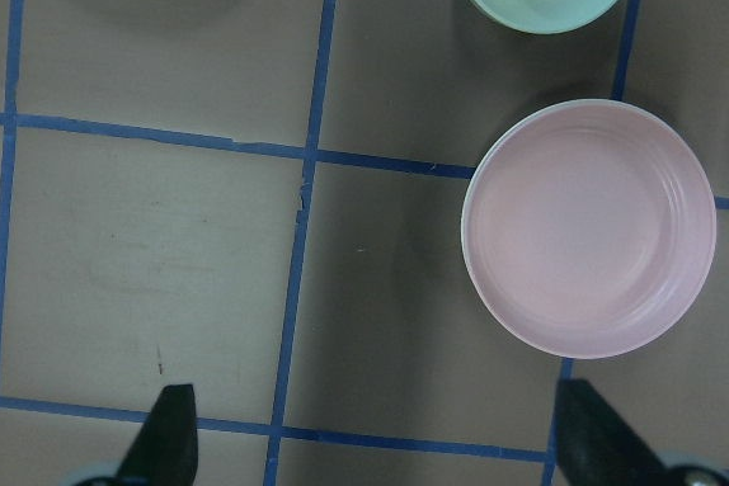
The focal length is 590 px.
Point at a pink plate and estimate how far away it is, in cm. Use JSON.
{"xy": [588, 227], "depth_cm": 48.8}
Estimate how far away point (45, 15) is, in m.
0.46
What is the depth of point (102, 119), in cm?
47.8
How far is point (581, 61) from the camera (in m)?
0.48
